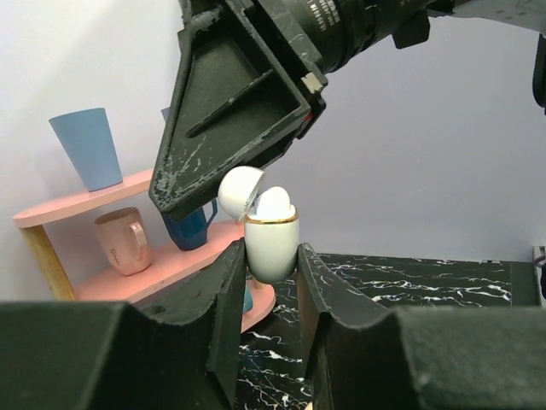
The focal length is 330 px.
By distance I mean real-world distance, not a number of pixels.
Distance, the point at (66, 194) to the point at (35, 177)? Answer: 60 millimetres.
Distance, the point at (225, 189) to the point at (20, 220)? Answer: 495 millimetres.
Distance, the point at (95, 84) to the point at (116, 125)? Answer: 88 millimetres.
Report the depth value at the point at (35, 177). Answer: 599 millimetres.
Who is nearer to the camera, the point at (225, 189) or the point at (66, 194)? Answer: The point at (225, 189).
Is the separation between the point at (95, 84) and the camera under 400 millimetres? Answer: No.
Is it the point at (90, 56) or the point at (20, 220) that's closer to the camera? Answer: The point at (20, 220).
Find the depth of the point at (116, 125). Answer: 725 millimetres.
